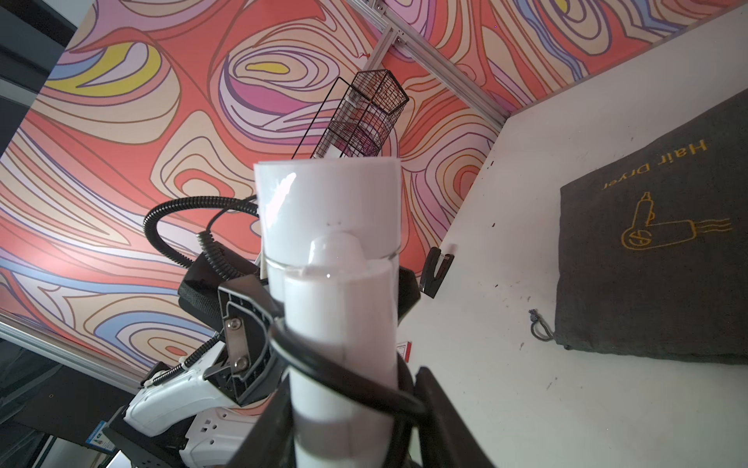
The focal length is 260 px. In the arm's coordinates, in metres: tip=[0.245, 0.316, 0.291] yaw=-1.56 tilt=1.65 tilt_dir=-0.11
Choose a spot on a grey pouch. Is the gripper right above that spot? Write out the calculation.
Grey pouch: pixel (648, 243)
Going straight down, the gripper lands: below the image
Error right in the image: about 0.164 m
Error up in the image: about 0.191 m
Image right, in the arm's axes = (cos(yaw), sin(yaw)) = (cos(-1.56), sin(-1.56)) = (0.011, -1.000)
Image up, in the arm's axes = (-sin(yaw), cos(yaw)) = (1.000, 0.011)
Move = error right * image right + error up * image up = 0.164 * (0.011, -1.000) + 0.191 * (1.000, 0.011) = (0.193, -0.162) m
Target = tip + move = (0.245, 0.316) + (0.193, -0.162) = (0.438, 0.154) m
Length of the move = sqrt(0.193^2 + (-0.162)^2) = 0.252 m
Lined up (within 0.02 m)? 0.252 >= 0.02, so no
